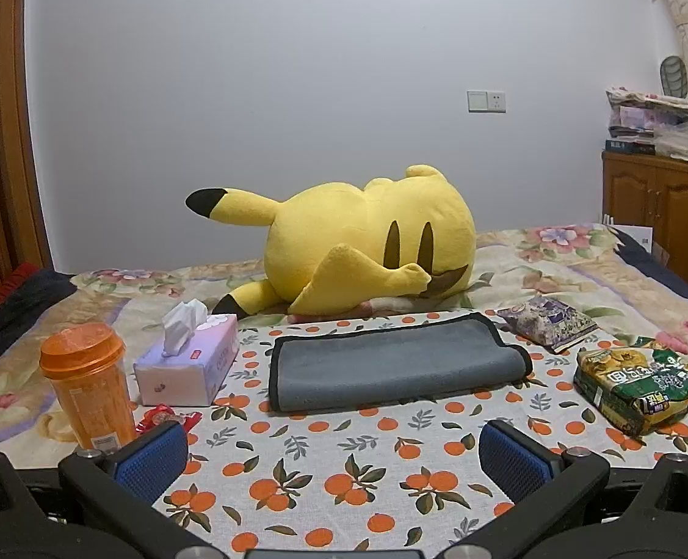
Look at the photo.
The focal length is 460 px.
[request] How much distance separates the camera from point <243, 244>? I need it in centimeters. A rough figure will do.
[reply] 192
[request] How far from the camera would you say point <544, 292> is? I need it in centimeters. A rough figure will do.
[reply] 84
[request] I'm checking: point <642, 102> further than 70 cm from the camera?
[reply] yes
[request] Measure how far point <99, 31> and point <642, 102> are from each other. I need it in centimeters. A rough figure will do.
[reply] 238
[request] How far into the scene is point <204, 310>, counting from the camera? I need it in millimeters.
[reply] 603
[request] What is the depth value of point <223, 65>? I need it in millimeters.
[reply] 1696
